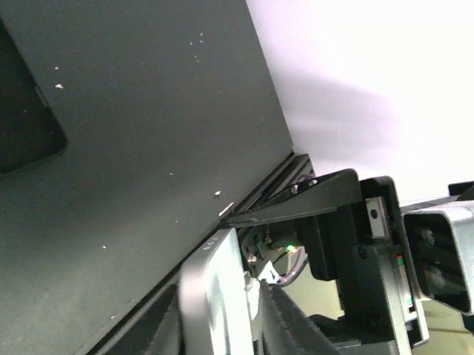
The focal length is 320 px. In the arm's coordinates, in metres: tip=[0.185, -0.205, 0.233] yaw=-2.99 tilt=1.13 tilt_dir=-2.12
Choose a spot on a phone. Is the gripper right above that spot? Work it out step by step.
Phone: at (214, 305)
Going straight down, the gripper lands at: (219, 300)
Offset right in the image ≈ -0.005 m
Offset up in the image ≈ -0.001 m
Image right, in the arm's axes = (cos(yaw), sin(yaw)) = (cos(-2.99), sin(-2.99)) = (-0.989, -0.151)
Image up, in the arm's axes = (-sin(yaw), cos(yaw)) = (0.151, -0.989)
Move = offset right * image right + offset up * image up = -0.005 * (-0.989, -0.151) + (-0.001) * (0.151, -0.989) = (0.005, 0.002) m
Goal = tip + move = (0.185, -0.205) + (0.005, 0.002) = (0.190, -0.203) m
Distance to move = sqrt(0.005^2 + 0.002^2) = 0.005 m
Lined up (within 0.02 m)? 0.005 < 0.02, so yes
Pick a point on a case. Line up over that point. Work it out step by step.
Case: at (2, 98)
Going straight down, the gripper lands at: (219, 300)
Offset right in the image ≈ -0.013 m
Offset up in the image ≈ 0.154 m
Image right, in the arm's axes = (cos(yaw), sin(yaw)) = (cos(-2.99), sin(-2.99)) = (-0.989, -0.151)
Image up, in the arm's axes = (-sin(yaw), cos(yaw)) = (0.151, -0.989)
Move = offset right * image right + offset up * image up = -0.013 * (-0.989, -0.151) + 0.154 * (0.151, -0.989) = (0.036, -0.150) m
Goal = tip + move = (0.185, -0.205) + (0.036, -0.150) = (0.221, -0.355) m
Distance to move = sqrt(0.036^2 + (-0.150)^2) = 0.154 m
Already lined up (within 0.02 m)? 0.154 >= 0.02, so no
